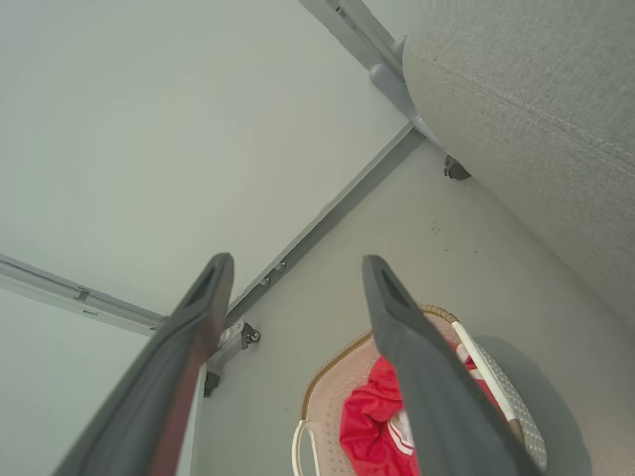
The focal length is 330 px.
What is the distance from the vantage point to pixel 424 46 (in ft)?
1.289

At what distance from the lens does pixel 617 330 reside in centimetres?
41.0

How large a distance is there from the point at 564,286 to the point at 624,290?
0.850ft

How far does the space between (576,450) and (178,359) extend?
0.505m

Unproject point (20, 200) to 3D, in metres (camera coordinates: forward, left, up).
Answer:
(0.719, 0.735, 0.093)

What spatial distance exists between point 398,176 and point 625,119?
0.666m

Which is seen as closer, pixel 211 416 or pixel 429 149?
pixel 429 149

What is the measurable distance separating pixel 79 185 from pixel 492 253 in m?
0.900

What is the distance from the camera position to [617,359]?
0.399 metres

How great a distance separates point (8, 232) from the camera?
762 millimetres

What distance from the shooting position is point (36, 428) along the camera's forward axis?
60.6cm

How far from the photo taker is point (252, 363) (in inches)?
37.56

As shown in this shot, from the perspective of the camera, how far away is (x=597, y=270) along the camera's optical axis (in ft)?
0.873

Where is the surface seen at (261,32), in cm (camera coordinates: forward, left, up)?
(62.5, 11.0, 40.5)

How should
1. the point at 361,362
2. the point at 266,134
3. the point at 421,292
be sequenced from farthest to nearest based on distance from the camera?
the point at 266,134
the point at 421,292
the point at 361,362

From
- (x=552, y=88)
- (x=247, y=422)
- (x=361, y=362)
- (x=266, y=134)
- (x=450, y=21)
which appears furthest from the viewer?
(x=247, y=422)

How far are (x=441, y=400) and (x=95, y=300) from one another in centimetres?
108.8

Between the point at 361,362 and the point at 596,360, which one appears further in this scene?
the point at 361,362

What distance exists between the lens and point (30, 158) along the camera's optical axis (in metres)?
0.668

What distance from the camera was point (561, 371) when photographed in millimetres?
432

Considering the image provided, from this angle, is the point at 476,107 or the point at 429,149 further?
the point at 429,149

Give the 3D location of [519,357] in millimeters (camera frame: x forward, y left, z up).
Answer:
(473, -279, -167)
